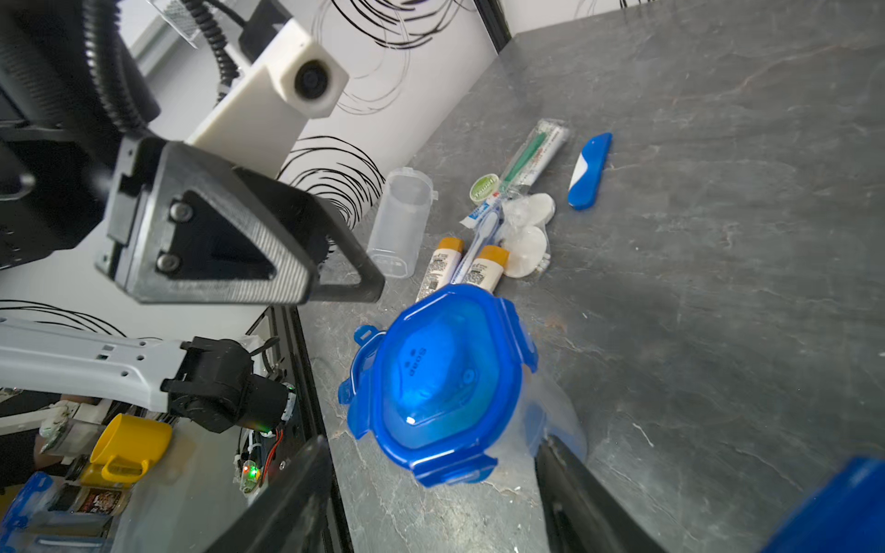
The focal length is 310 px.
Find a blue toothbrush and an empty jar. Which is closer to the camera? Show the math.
Blue toothbrush: at (589, 171), depth ≈ 33.8 cm
Empty jar: at (400, 223), depth ≈ 45.0 cm
Comparison: 33.8 < 45.0
Answer: blue toothbrush
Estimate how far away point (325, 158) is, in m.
0.645
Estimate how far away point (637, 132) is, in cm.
33.4
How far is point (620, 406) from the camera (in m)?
0.220
